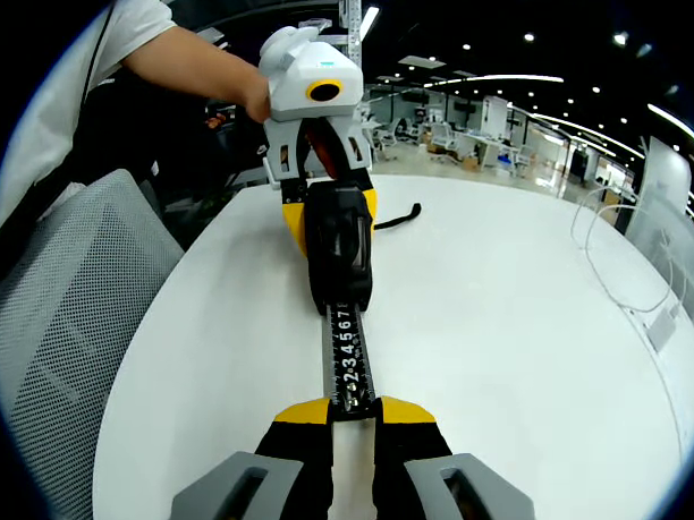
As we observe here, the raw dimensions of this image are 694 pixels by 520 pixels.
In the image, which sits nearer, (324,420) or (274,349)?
(324,420)

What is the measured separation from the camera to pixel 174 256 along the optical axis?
266mm

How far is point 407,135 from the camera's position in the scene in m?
4.623

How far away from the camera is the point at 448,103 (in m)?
4.301

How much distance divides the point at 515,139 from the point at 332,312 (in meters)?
5.881

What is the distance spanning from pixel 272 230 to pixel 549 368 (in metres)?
0.335

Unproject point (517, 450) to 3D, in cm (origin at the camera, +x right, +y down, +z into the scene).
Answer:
(10.1, 11.1, 8.0)

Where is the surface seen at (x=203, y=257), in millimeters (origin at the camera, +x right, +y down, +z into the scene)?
(-177, -6, 259)

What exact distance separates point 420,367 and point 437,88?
19.888 ft

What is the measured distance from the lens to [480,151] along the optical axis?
3.396 m

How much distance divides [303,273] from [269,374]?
0.349 ft

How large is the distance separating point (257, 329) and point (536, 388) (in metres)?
0.212

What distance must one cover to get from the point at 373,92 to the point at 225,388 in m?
5.909

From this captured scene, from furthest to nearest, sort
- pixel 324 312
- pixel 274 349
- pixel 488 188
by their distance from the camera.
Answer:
pixel 488 188, pixel 324 312, pixel 274 349

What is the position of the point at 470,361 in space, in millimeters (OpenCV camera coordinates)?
(84, 69, 138)

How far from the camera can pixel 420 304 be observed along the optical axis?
0.185m

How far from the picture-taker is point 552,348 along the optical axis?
0.134m

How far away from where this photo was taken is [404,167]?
3.294 m

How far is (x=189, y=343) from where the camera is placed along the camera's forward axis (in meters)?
0.152

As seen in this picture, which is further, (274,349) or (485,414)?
(274,349)

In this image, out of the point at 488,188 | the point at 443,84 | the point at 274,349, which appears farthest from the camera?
the point at 443,84

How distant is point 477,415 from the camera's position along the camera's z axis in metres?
0.106

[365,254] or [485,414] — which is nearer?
[485,414]
